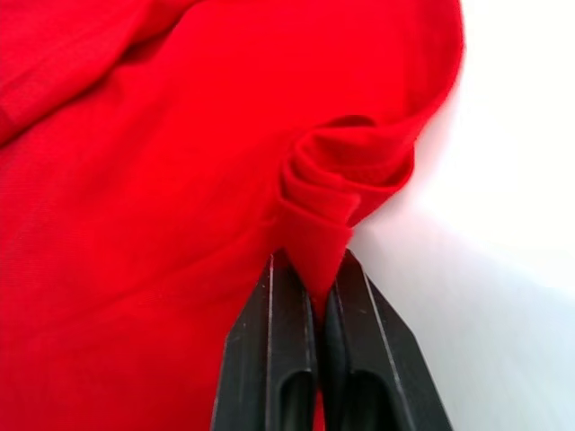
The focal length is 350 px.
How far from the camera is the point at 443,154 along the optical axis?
4.08 inches

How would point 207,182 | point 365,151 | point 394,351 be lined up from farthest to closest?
point 207,182 → point 365,151 → point 394,351

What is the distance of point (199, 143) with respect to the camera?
0.125 metres

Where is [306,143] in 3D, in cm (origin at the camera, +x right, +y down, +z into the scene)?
(0.5, -1.7, 8.6)

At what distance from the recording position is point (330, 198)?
2.86 inches

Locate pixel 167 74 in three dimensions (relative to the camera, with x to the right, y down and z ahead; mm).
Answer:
(-46, -53, 135)

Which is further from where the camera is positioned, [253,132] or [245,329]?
[253,132]

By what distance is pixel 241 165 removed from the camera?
115 millimetres

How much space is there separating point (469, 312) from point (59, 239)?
137mm

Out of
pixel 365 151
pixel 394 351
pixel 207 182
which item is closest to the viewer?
pixel 394 351

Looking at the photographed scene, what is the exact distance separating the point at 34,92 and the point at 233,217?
10.5 centimetres

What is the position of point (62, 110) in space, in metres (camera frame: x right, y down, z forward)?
(-0.094, -0.042, 0.145)

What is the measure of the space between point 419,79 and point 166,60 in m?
0.094

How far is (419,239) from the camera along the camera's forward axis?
99 millimetres

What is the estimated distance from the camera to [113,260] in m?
0.120

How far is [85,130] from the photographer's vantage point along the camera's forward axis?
14.1 centimetres

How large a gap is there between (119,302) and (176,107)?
0.072 meters

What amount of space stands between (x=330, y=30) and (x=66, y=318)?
5.24 inches

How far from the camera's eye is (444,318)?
0.092 meters

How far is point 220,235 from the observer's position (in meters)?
0.109

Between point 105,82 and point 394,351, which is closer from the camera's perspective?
point 394,351

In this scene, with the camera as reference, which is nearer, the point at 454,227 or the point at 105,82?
the point at 454,227

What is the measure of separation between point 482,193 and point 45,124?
0.165 m
